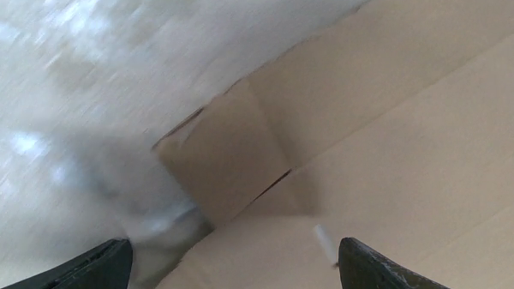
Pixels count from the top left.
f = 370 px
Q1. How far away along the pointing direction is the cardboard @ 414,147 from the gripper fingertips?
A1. The approach-axis offset between the TCP and the cardboard @ 414,147 is 4.5 cm.

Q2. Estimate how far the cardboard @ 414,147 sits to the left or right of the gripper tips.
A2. The left/right displacement of the cardboard @ 414,147 relative to the tool tip is 8.2 cm right.

